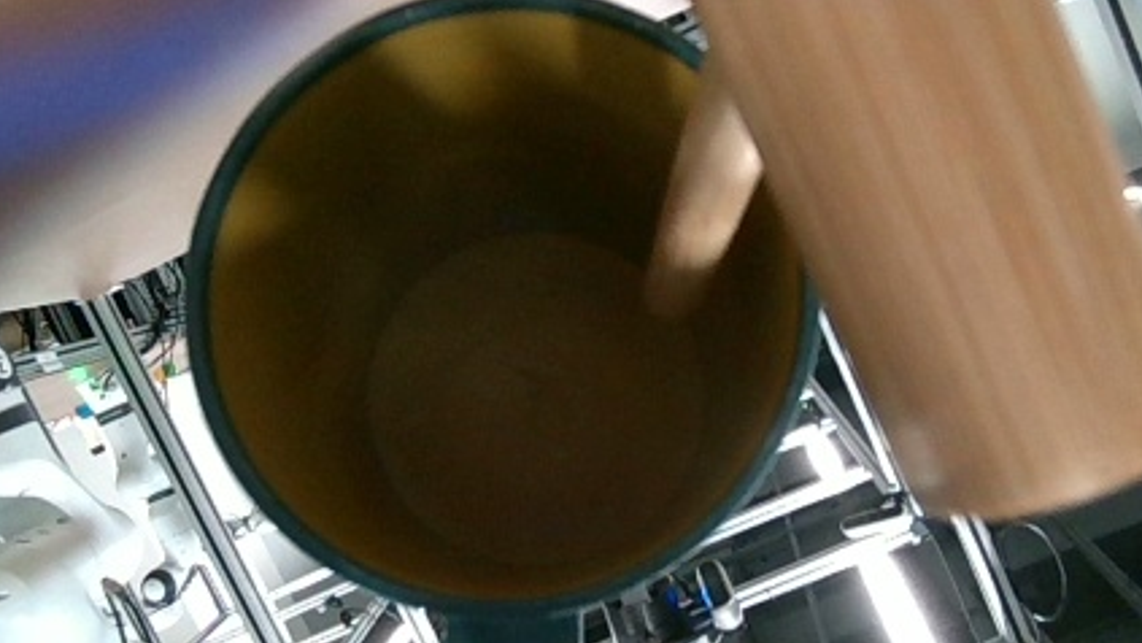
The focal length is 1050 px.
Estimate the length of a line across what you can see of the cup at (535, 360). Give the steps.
True size ≈ 7.3 cm
Edge pixels: (318, 55), (678, 561)
Size in the image = √((678 − 318)² + (561 − 55)²) = 621 px
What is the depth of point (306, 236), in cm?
13.9
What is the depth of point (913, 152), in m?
0.074
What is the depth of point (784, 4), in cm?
7.6
